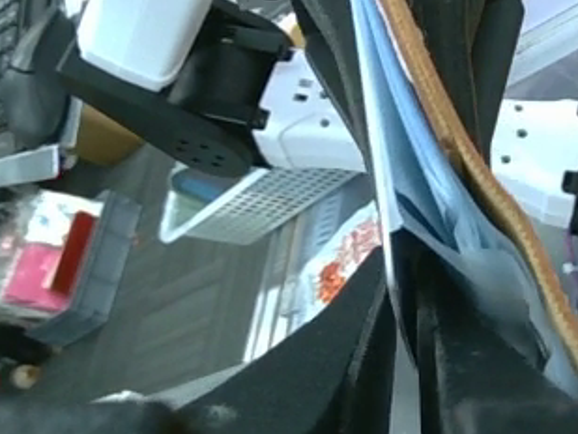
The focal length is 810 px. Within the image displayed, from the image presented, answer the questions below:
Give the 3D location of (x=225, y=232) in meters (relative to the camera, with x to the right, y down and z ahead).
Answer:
(-0.070, 0.017, 0.992)

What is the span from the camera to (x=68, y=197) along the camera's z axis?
3.939 metres

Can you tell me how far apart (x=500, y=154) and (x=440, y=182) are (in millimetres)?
349

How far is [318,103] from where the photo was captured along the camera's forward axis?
47.7 centimetres

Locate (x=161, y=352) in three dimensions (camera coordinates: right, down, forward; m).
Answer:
(-0.439, 0.483, 3.088)

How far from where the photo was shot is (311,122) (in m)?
0.473

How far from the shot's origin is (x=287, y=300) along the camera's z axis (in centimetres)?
91.4

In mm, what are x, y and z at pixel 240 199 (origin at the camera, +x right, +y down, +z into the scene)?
(-50, -21, 929)

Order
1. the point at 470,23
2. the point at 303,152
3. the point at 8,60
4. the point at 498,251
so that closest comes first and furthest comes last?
the point at 498,251 < the point at 470,23 < the point at 303,152 < the point at 8,60

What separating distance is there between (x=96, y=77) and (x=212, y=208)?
478mm

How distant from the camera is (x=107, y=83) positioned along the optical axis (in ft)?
1.539

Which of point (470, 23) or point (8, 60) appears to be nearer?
point (470, 23)

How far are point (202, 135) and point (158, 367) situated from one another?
2.667 m

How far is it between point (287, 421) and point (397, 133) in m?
0.054

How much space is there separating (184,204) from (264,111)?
0.534 m

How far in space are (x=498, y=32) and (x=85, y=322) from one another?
3.673 m

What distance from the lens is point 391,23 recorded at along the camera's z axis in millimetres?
118

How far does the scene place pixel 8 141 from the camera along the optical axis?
0.660 metres

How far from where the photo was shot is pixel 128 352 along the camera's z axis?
3.323m

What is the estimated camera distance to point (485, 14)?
18.2cm

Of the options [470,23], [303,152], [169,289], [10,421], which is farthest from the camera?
[169,289]

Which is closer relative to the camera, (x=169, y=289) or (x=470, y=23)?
(x=470, y=23)

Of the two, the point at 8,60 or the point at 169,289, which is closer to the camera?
the point at 8,60
